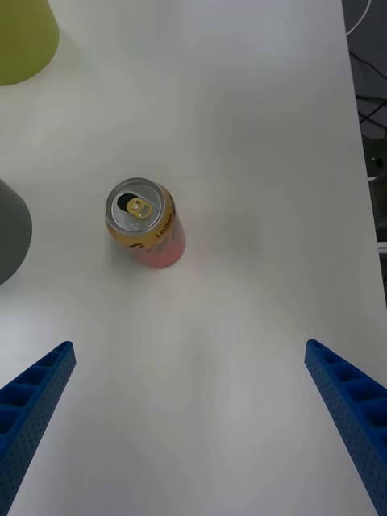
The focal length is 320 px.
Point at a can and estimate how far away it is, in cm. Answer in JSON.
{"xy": [148, 221], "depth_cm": 27.3}
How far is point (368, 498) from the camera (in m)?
0.32
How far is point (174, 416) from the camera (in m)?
0.35
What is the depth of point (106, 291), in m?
0.39
